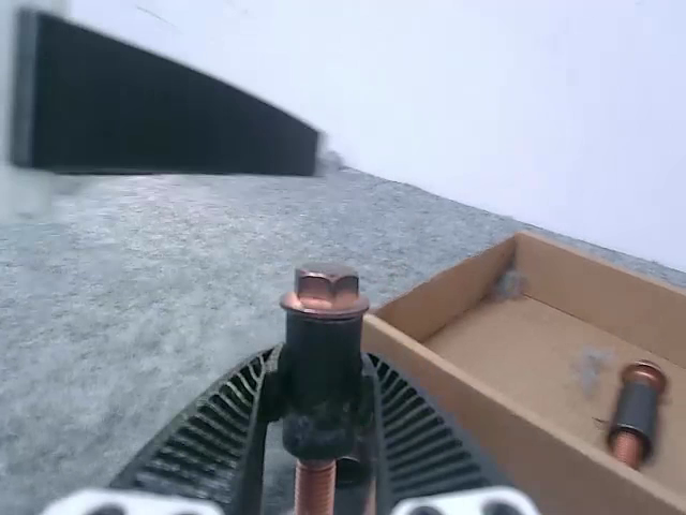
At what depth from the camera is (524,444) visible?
171 mm

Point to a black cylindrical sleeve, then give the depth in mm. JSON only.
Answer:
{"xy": [318, 324], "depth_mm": 107}

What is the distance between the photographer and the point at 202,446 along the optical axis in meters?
0.09

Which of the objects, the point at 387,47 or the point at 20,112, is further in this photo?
the point at 387,47

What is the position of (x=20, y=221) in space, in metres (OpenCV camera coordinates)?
(-0.242, -0.026, 0.352)

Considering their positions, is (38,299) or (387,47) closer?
(38,299)

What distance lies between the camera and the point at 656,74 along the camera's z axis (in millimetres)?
344

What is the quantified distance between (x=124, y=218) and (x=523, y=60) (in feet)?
1.12

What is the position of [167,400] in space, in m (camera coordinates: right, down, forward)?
(-0.082, 0.063, 0.214)

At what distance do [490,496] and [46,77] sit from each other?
89mm

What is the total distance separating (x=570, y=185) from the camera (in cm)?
40.3

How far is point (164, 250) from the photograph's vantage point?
1.092ft

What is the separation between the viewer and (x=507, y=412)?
171 millimetres

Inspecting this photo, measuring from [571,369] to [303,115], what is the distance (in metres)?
0.41

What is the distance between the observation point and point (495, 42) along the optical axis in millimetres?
404

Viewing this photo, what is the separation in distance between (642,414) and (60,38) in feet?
0.78

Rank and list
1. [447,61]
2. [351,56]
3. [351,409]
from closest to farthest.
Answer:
[351,409]
[447,61]
[351,56]

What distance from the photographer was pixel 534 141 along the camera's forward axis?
16.10 inches
